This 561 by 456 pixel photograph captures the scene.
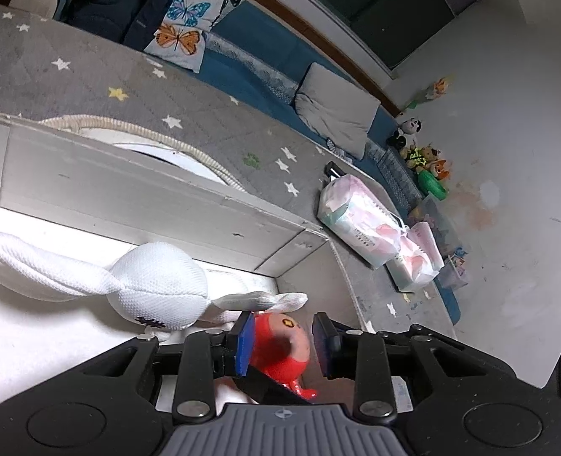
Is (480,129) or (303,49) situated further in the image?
(480,129)

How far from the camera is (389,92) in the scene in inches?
106.16

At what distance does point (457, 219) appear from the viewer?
2001mm

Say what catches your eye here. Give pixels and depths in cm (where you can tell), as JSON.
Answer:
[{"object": "white mesh-fabric rabbit toy", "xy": [148, 284]}, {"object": "white cardboard box", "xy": [123, 196], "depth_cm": 16.9}]

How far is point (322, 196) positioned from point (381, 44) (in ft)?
9.119

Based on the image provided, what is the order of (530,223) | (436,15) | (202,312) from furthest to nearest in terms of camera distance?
(436,15) > (530,223) > (202,312)

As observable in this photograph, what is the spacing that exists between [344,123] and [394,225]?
5.440 feet

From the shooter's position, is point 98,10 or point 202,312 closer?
point 202,312

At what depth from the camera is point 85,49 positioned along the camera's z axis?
294 mm

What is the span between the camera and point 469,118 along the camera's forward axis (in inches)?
80.44

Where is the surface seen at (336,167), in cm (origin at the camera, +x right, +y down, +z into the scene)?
(10.1, -11.1, 56.1)

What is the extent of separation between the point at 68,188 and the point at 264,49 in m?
1.783

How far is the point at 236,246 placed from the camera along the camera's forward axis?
0.773ft

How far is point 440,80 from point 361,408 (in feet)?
9.203

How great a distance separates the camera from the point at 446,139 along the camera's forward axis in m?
2.173

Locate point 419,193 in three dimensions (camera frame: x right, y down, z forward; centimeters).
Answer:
(96.5, -24.9, 202.3)

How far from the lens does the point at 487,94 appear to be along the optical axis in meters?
1.938

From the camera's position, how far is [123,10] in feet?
2.598
